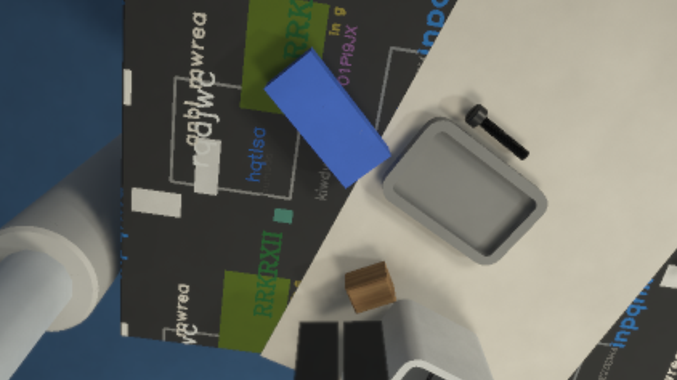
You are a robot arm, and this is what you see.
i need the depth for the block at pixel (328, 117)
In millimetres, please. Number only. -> 377
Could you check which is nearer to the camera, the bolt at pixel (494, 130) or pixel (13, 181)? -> bolt at pixel (494, 130)
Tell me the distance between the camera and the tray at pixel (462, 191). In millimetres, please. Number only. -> 414
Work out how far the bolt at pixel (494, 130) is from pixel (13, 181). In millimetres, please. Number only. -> 1081
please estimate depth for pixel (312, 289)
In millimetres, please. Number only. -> 447
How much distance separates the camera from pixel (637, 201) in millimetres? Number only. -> 420
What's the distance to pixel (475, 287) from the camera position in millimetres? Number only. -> 446
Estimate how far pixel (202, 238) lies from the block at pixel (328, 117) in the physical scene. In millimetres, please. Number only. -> 137
